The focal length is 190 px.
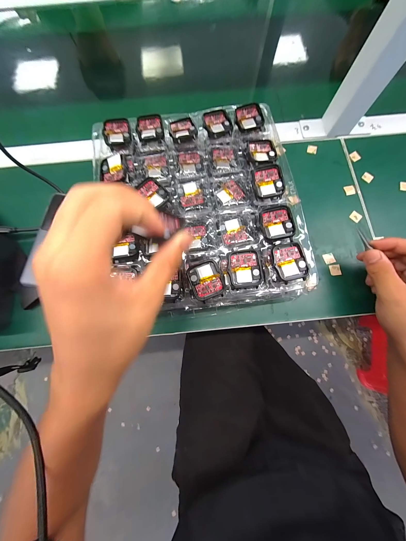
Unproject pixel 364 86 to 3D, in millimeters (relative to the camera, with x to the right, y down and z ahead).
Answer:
(220, -251, 265)

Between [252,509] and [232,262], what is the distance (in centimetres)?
34.1

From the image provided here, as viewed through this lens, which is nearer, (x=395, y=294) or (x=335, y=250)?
(x=395, y=294)

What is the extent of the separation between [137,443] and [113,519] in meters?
0.20

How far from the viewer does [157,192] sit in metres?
0.25

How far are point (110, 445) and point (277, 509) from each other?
794 mm

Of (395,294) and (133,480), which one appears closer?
(395,294)

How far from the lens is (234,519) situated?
0.26 metres

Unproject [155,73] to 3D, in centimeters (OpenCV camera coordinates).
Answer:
(-21.7, -89.4, 88.1)

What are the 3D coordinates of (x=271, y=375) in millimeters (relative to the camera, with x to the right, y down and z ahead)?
(136, 208, 386)

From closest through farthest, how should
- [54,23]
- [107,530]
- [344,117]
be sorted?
[344,117], [107,530], [54,23]

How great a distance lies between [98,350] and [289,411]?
379 millimetres

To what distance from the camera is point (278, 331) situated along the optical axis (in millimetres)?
935

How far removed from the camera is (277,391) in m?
0.37

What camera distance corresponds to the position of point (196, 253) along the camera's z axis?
24.6 centimetres

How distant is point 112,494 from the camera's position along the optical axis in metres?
0.71

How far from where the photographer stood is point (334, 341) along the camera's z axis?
37.14 inches

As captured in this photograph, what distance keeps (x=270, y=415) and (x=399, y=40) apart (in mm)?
547

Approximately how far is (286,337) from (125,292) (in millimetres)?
974

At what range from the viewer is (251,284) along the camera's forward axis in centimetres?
22.8

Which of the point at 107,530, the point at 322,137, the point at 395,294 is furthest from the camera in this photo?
the point at 107,530

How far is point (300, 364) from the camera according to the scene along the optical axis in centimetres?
90.6

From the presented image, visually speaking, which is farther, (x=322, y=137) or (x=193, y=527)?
(x=322, y=137)
